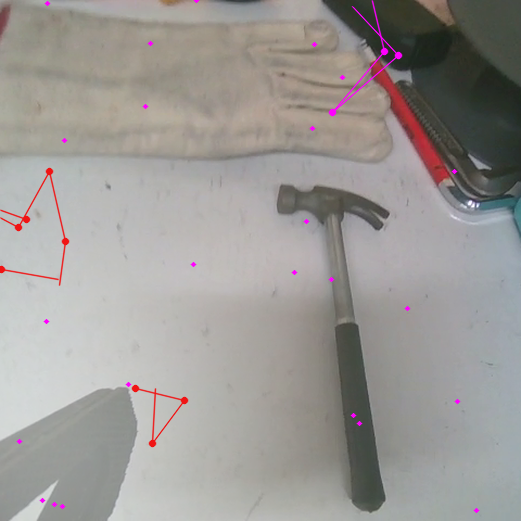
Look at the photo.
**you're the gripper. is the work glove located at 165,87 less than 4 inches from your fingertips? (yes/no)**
no

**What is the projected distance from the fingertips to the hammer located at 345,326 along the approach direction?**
Approx. 4.0 inches.

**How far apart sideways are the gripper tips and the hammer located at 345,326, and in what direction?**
Roughly 0.3 inches right for the hammer located at 345,326.

